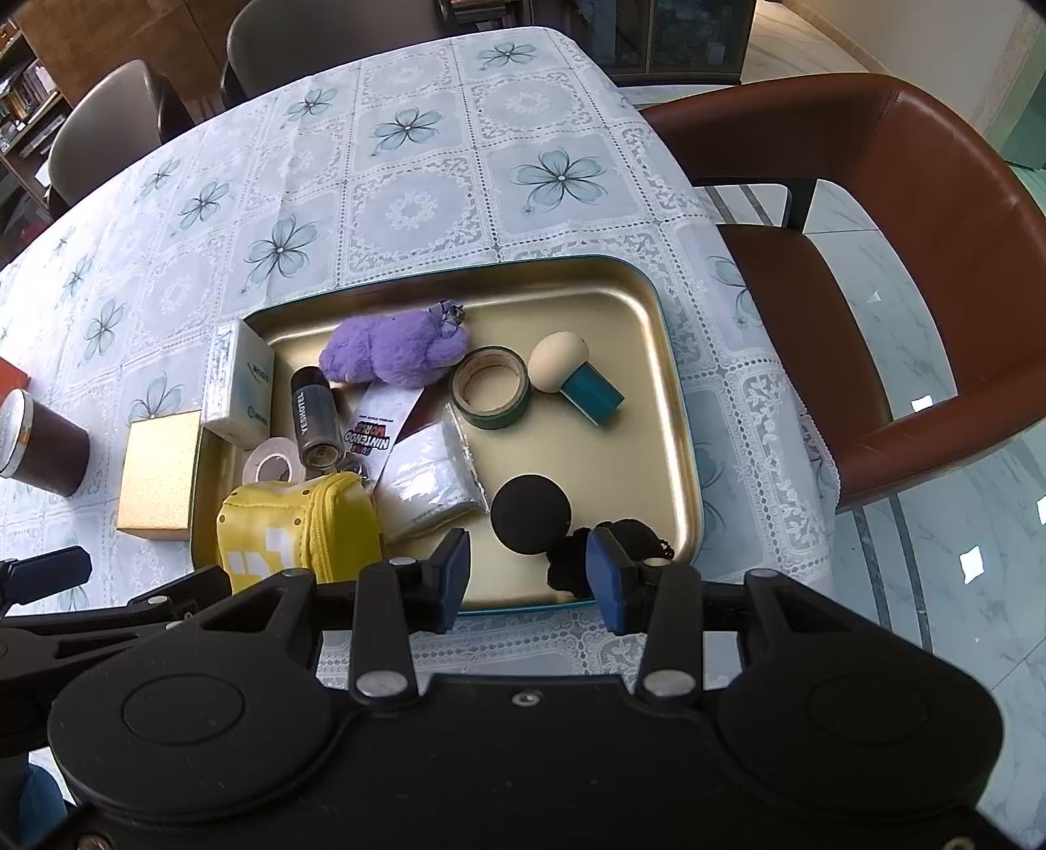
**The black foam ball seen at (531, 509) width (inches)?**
1.5 inches.

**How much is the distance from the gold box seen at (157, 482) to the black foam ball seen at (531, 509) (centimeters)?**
25.8 centimeters.

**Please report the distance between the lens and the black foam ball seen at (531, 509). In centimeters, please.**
22.9 centimeters.

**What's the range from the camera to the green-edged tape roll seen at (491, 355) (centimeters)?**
29.5 centimeters.

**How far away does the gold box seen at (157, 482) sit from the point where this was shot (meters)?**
0.265 meters.

